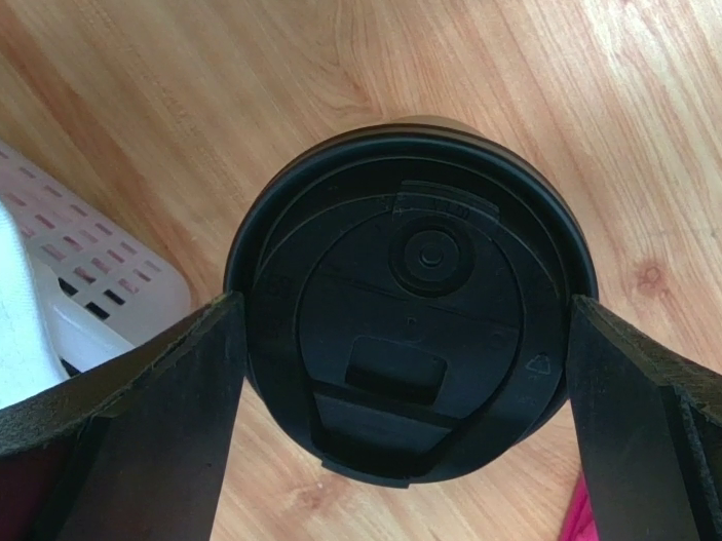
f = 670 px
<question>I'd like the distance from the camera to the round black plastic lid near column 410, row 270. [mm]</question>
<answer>Looks like 142 mm.</answer>
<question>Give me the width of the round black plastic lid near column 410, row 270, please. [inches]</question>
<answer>3.2 in or so.</answer>
